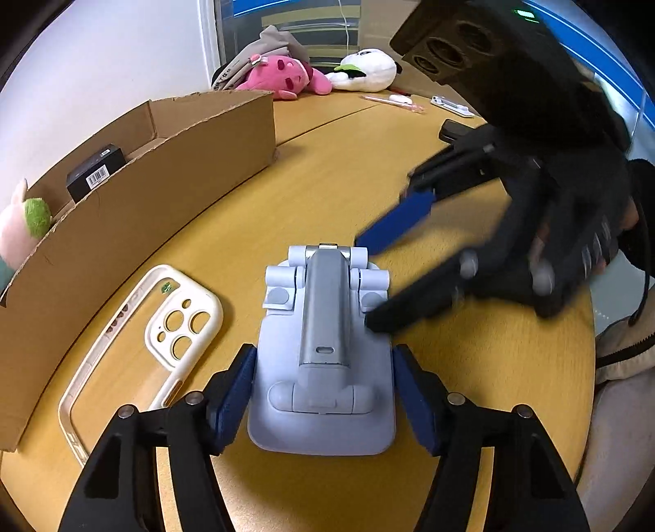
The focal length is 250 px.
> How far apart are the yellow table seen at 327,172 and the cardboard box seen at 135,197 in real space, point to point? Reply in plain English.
Measured point to point, the yellow table seen at 327,172 and the cardboard box seen at 135,197 are 17.9 centimetres apart.
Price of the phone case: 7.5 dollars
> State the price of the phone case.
The phone case costs 7.5 dollars.
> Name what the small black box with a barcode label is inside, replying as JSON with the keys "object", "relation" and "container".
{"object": "small black box with a barcode label", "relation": "in", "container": "cardboard box"}
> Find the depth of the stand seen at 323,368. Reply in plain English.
The depth of the stand seen at 323,368 is 9.8 centimetres.
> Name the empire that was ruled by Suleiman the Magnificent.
The Ottoman Empire
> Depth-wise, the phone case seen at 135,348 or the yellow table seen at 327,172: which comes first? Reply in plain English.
From the camera's viewpoint, the closer of the phone case seen at 135,348 and the yellow table seen at 327,172 is the phone case.
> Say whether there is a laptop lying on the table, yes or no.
No, there is no laptop on the table.
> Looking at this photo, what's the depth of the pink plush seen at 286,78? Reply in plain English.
The picture puts the pink plush seen at 286,78 at a depth of 39.3 centimetres.
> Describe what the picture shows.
A robot gripper's dark fingers reach around a pale folding stand on a yellowish wooden table, with a white phone case, a cardboard box, plush toys and a second black gripper nearby.
